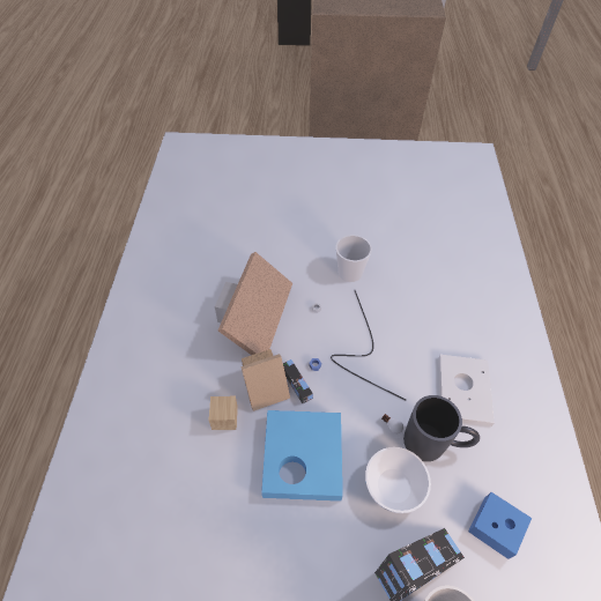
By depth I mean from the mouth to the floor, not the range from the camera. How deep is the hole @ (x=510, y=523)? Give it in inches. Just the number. 0.3
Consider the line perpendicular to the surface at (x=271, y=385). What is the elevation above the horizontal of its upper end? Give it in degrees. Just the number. 29
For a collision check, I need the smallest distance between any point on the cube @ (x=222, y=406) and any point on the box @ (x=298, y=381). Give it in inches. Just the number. 3.8
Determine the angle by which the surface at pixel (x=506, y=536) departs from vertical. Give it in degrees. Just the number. 90
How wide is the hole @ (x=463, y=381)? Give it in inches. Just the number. 1.3
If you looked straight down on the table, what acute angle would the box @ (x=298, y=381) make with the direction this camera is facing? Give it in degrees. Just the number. 31
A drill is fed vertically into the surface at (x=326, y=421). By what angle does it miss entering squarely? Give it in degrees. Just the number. 0
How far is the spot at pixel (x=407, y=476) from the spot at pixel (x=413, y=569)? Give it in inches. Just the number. 7.0
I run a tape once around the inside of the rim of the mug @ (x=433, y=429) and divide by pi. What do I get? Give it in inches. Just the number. 2.5
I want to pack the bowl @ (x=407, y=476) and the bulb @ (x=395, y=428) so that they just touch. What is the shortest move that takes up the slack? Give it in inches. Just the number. 1.5
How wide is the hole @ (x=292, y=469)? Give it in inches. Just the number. 1.7
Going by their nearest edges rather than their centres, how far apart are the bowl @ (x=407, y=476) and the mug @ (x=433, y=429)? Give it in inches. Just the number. 0.3
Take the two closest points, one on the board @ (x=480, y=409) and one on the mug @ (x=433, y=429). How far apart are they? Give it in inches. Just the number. 0.6
